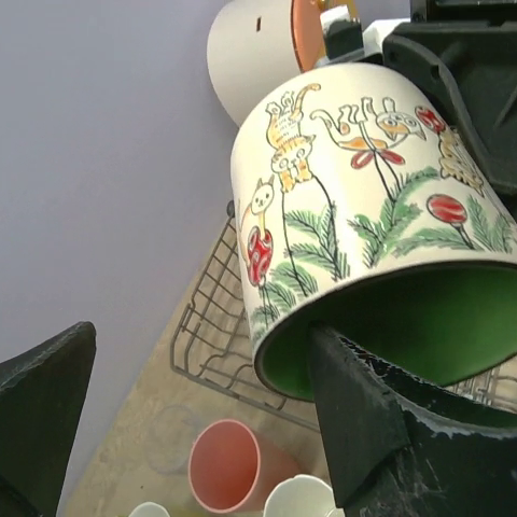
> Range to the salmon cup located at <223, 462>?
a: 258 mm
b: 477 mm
b
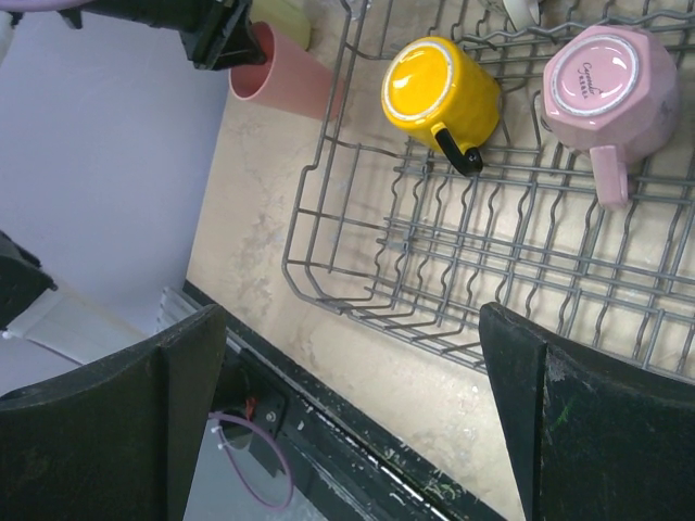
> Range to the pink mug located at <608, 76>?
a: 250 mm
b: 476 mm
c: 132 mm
a
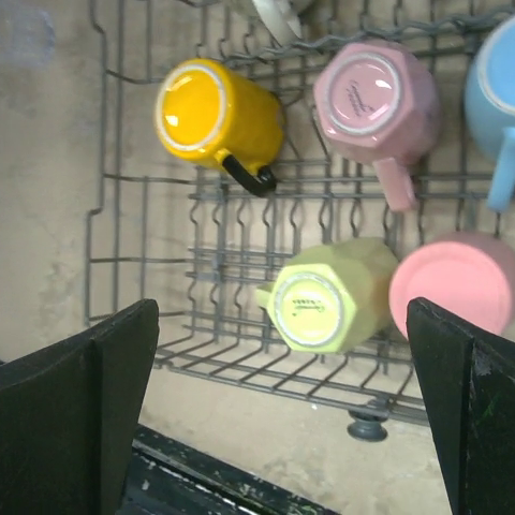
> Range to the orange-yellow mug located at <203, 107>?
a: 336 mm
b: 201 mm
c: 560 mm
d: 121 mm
a
